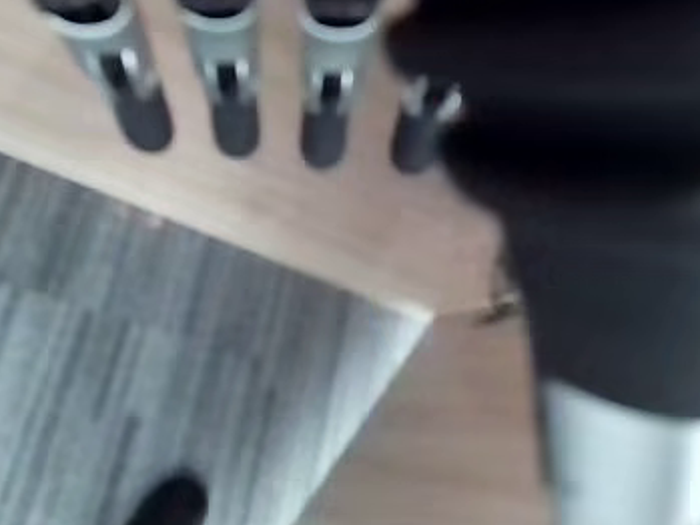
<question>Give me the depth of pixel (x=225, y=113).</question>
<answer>15.3 cm</answer>
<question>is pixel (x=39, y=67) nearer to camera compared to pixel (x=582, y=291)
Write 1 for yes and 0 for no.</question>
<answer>0</answer>
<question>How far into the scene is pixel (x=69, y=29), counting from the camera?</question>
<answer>10.7 cm</answer>
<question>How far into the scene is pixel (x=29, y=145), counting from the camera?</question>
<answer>54.4 cm</answer>
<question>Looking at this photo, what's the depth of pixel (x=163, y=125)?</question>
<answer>15.3 cm</answer>
